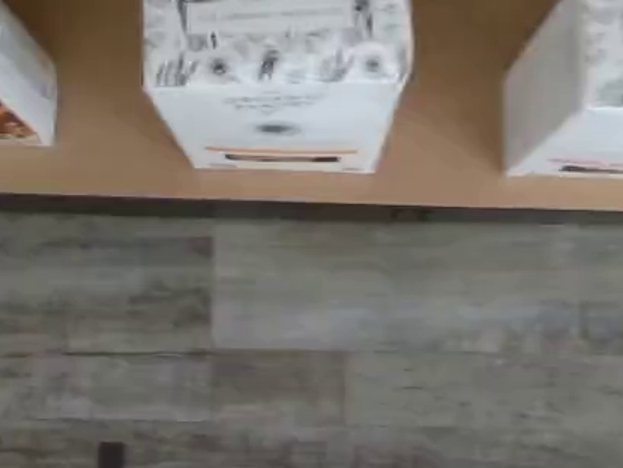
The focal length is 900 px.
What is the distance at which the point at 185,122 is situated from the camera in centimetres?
47.9

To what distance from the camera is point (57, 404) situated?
2.131 feet

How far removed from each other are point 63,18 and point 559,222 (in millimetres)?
377

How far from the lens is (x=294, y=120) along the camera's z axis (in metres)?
0.474

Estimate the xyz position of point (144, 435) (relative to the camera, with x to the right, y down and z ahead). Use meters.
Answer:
(-0.121, 0.146, 0.645)

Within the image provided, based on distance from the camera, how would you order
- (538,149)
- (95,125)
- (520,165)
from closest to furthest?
1. (538,149)
2. (520,165)
3. (95,125)

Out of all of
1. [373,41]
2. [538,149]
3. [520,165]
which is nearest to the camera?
[373,41]

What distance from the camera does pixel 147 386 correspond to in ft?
2.135

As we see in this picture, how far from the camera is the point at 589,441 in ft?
2.104

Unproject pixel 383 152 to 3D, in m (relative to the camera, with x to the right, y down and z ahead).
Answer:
(0.047, -0.054, 0.601)

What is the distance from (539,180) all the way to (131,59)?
28.1cm

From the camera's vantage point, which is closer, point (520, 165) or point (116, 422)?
point (520, 165)

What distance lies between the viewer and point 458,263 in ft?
2.176

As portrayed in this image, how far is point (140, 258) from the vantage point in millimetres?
666

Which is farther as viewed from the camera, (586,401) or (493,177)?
(586,401)

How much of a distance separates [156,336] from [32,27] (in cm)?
23.2

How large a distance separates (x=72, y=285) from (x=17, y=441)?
4.73 inches

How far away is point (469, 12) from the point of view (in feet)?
2.017

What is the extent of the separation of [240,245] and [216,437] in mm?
141

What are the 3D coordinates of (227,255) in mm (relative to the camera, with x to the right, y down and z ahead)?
(-62, 16, 666)

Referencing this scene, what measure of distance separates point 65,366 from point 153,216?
12.8cm

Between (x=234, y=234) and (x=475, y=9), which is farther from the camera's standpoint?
(x=234, y=234)

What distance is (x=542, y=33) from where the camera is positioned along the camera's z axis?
1.640 feet
